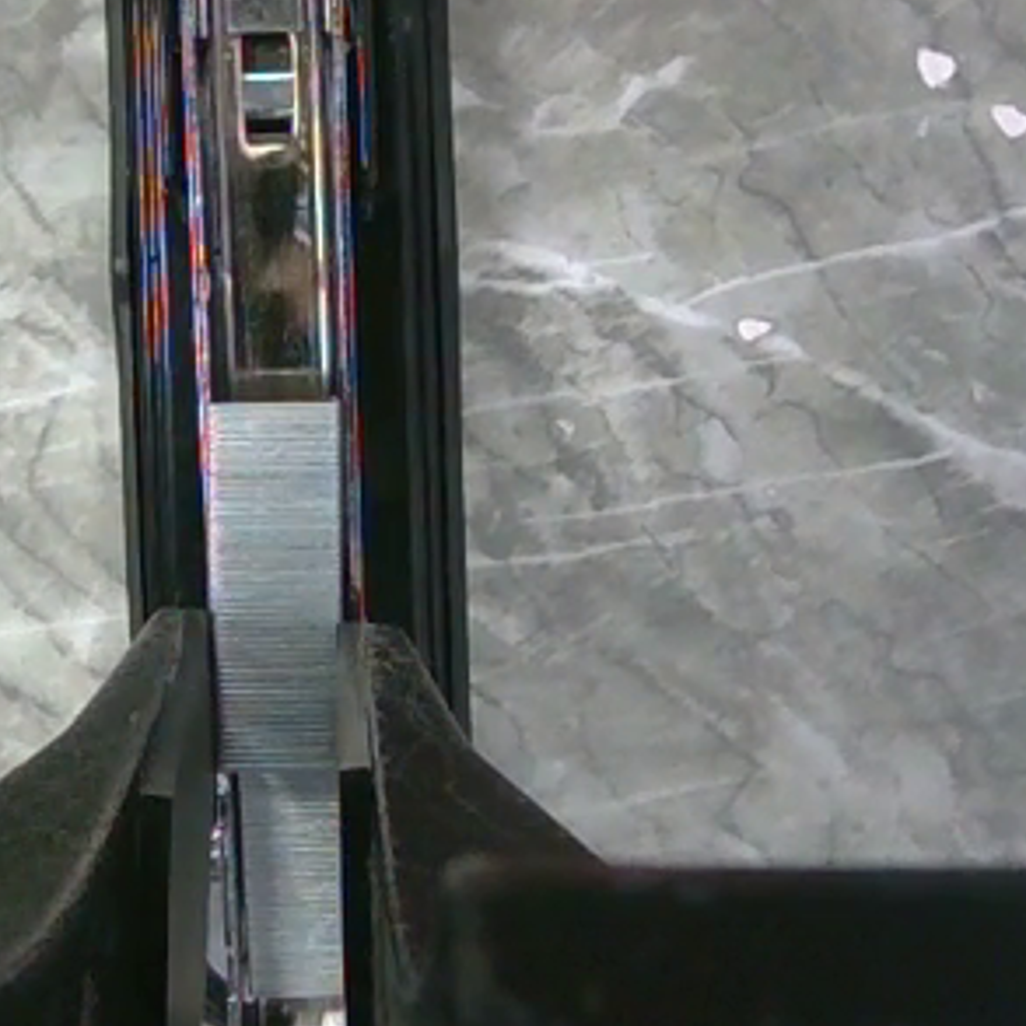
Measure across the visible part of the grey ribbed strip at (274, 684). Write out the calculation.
True span ≈ 5.9 cm
Endpoints: (274, 404), (274, 996)
Apparent span = 996 - 404 = 592 px
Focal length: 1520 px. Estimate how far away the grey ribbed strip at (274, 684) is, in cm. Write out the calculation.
Distance = focal length × true span / apparent span = 1520 × 5.9 / 592 = 15.1 cm
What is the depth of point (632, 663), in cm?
18.7
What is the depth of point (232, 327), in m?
0.153
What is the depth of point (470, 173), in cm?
17.5
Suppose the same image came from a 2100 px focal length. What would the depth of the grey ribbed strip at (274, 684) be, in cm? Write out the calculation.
Distance = focal length × true span / apparent span = 2100 × 5.9 / 592 = 20.9 cm
